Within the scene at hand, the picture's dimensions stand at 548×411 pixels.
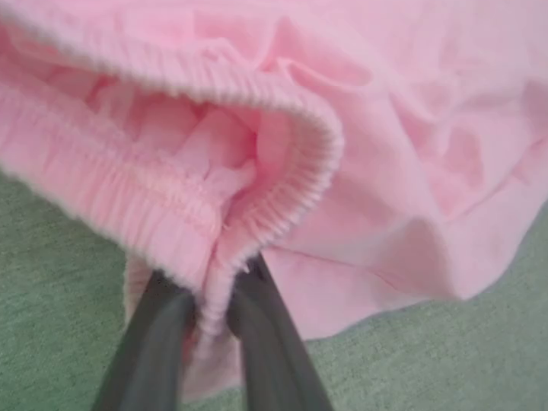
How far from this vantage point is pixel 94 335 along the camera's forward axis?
0.103 meters

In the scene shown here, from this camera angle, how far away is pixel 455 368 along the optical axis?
0.577 feet

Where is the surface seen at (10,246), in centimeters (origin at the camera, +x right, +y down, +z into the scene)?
(-7.5, 1.2, 9.5)

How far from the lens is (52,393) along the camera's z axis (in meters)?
0.096

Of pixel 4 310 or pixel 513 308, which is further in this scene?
pixel 513 308

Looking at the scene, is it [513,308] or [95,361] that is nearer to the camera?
[95,361]

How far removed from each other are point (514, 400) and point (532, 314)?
41 millimetres

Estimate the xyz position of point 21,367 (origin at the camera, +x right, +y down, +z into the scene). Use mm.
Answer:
(-69, 45, 93)

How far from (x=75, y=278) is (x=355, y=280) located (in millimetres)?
100

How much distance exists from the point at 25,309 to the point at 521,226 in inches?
8.03

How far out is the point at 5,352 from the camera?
9.1 centimetres

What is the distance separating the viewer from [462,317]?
7.09 inches

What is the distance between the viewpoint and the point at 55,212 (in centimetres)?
10.2

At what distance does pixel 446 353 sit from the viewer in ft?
0.573

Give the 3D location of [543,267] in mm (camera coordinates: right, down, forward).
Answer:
(131, 31, 212)

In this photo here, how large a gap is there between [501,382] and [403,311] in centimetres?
6.4

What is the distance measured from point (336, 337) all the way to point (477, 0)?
0.175 metres

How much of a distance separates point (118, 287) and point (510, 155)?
0.191m

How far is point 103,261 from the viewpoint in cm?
10.7

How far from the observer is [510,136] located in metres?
0.207
